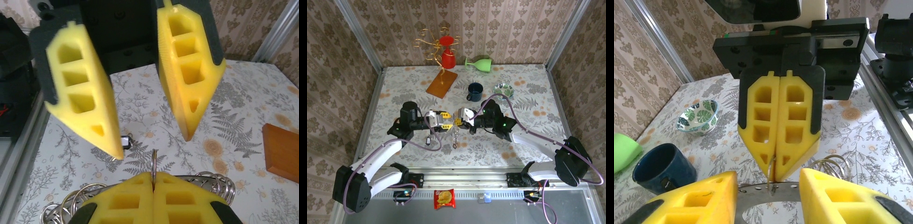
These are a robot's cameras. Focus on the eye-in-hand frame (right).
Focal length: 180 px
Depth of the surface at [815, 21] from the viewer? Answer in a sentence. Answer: The camera is 11.8 cm from the surface at [815, 21].
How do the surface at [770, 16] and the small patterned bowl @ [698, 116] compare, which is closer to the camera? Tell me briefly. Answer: The surface at [770, 16], I think.
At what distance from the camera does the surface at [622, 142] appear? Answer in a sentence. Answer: Its depth is about 47.8 cm.
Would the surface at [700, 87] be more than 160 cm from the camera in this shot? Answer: no
